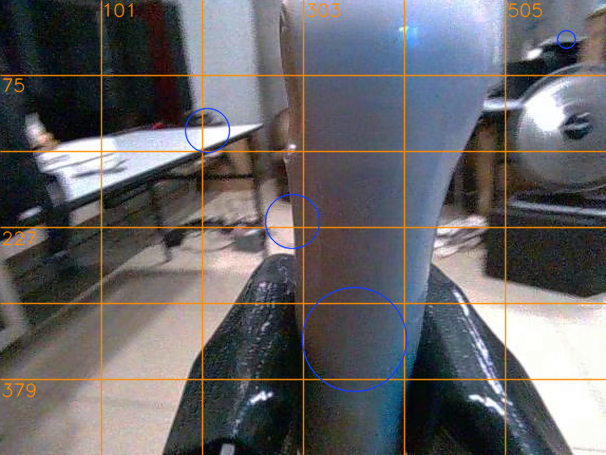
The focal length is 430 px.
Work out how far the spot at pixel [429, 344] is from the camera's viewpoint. 2.7 inches
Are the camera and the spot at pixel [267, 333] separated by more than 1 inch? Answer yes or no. yes
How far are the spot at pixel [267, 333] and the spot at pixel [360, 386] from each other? 0.6 inches
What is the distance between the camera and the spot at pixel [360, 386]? 2.5 inches
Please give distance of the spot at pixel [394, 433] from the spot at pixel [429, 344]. 0.6 inches
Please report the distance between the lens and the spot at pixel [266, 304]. 2.7 inches
